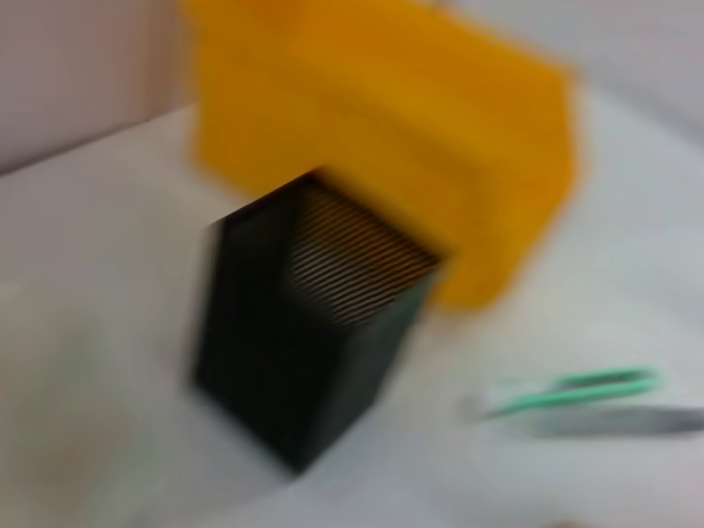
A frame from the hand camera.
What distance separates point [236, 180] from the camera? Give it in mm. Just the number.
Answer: 473
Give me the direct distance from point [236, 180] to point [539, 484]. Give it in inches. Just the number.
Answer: 9.6
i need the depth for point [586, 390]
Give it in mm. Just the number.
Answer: 445
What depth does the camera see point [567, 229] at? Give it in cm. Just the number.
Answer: 57.8
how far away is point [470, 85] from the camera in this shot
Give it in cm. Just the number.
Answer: 49.0
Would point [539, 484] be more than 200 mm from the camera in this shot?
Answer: yes
